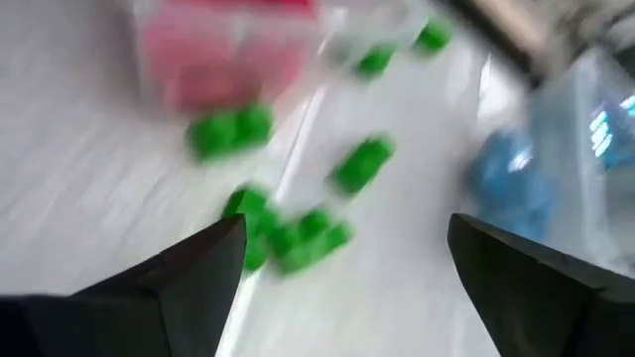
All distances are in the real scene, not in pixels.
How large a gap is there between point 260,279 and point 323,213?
75 mm

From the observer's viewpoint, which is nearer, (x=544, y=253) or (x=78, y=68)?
(x=544, y=253)

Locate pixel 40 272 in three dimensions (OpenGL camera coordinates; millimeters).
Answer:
(-169, -57, -197)

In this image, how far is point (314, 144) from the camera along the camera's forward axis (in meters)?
0.32

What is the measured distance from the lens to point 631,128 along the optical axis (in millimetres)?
400

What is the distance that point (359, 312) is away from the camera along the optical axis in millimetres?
300

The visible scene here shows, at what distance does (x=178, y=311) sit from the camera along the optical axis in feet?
0.21

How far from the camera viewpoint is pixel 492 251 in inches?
3.28

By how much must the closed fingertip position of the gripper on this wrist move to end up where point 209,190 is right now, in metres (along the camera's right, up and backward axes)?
(-0.095, 0.009, -0.152)

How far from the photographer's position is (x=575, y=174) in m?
0.29

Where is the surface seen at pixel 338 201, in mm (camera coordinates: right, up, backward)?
(24, -22, -321)

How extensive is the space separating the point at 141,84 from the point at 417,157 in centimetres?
30.2

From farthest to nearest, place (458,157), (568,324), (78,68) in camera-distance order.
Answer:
(458,157)
(78,68)
(568,324)

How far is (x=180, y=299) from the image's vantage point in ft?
0.21

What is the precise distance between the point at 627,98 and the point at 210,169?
1.564 feet

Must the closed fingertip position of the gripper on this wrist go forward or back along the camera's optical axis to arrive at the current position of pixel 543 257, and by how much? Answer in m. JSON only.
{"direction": "back", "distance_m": 0.037}

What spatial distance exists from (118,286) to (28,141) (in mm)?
218

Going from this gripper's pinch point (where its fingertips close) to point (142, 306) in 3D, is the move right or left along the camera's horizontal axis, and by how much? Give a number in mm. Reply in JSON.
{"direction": "left", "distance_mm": 40}

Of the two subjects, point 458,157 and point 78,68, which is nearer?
point 78,68

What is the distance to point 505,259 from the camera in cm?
7.8

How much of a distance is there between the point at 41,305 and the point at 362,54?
37.6 cm

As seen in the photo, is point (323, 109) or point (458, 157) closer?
point (323, 109)

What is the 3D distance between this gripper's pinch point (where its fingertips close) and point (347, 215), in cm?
21.4

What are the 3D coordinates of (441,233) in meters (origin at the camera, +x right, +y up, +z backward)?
(0.150, -0.064, -0.380)

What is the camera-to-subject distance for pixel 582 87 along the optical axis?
327 mm

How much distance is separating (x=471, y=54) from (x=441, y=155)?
224mm

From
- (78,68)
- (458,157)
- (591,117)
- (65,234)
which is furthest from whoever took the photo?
(458,157)
